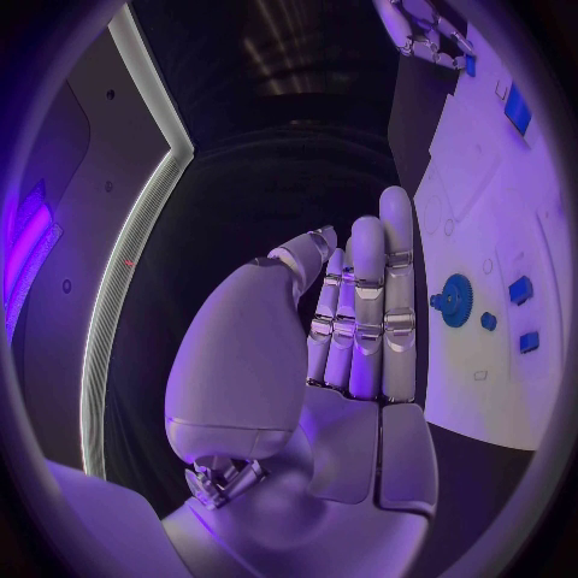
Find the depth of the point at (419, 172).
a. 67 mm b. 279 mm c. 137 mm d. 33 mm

b. 279 mm

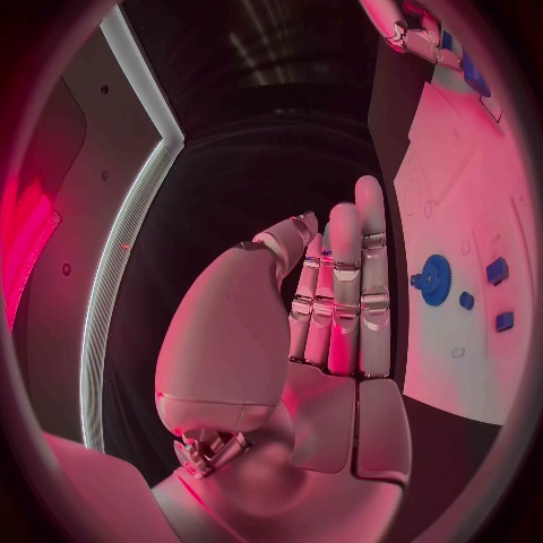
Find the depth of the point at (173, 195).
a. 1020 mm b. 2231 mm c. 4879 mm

a. 1020 mm

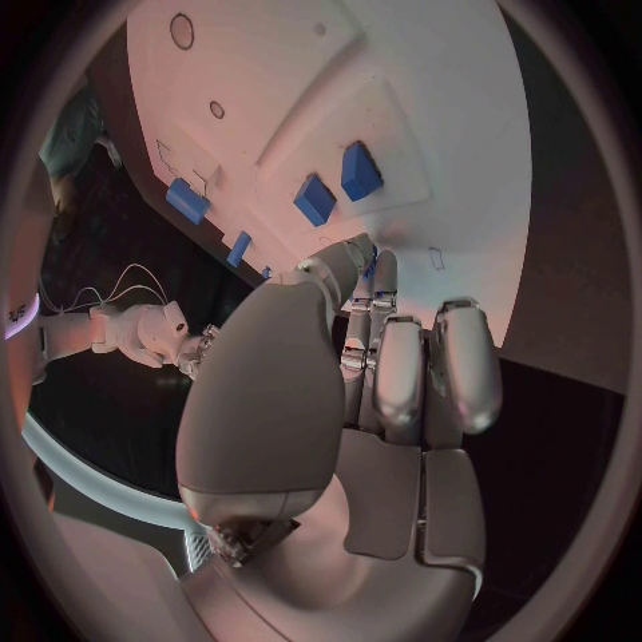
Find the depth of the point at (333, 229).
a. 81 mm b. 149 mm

b. 149 mm

